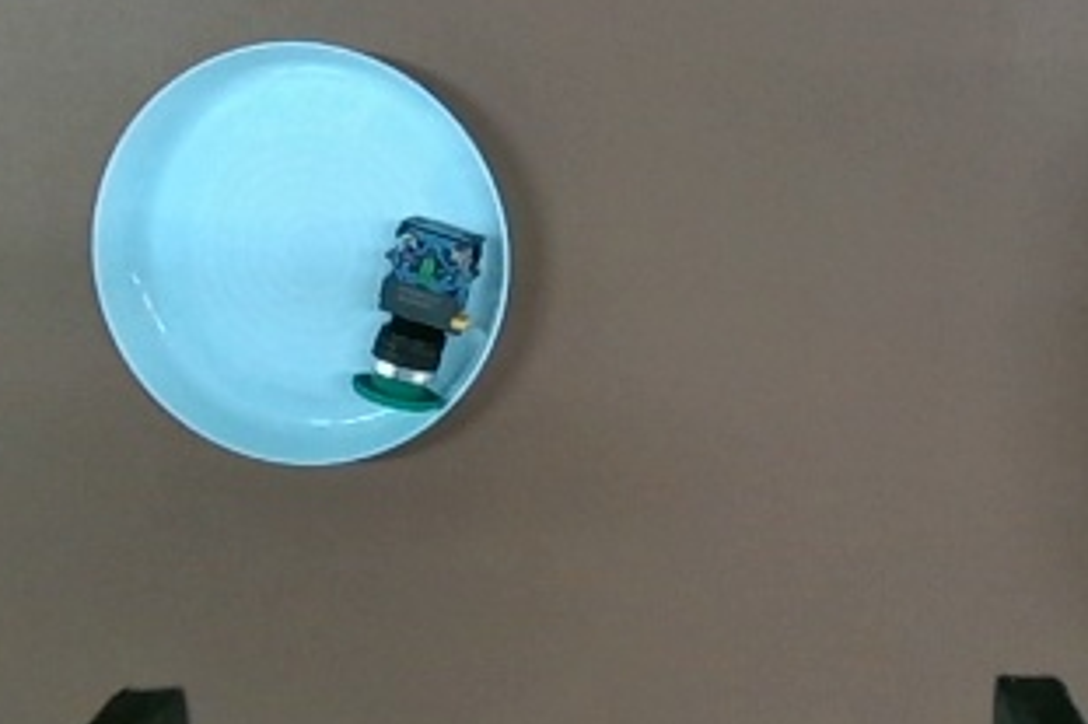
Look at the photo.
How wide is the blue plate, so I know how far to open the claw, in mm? 182 mm
